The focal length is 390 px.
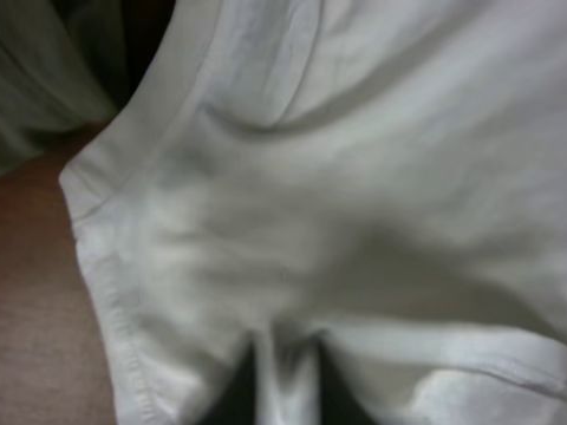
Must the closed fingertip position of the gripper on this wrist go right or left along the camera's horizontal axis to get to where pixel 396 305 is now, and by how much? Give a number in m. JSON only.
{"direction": "right", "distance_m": 0.045}

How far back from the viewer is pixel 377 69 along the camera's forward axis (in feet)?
0.475

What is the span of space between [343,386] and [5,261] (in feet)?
0.582

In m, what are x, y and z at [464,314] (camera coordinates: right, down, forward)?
(0.073, 0.041, 0.152)

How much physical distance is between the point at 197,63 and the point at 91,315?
0.400 feet

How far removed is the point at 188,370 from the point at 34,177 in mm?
107

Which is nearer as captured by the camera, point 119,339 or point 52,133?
point 52,133

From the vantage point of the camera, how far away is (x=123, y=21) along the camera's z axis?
14.9 cm

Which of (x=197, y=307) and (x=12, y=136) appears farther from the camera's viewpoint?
(x=197, y=307)

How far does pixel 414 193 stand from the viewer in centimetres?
15.0

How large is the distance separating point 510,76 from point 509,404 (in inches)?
5.28

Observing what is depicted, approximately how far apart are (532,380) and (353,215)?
10.1cm

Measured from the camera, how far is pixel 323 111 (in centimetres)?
14.7

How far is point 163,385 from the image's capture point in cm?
17.2

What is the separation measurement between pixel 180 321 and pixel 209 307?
0.015m

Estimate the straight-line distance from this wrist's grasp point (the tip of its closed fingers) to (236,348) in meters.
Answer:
0.077

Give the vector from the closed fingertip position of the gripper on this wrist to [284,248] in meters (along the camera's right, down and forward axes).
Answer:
(-0.001, -0.019, 0.062)

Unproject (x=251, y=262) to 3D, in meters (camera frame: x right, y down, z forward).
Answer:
(-0.013, 0.021, 0.159)

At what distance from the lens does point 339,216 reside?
0.502 ft

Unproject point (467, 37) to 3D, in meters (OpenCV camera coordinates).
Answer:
(0.068, -0.065, 0.139)

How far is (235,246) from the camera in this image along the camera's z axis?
0.159 m

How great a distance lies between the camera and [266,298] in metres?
0.161

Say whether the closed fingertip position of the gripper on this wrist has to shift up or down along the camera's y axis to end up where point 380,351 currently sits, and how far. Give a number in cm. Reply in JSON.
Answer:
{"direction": "down", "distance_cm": 2.5}

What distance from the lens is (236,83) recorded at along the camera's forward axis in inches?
5.78
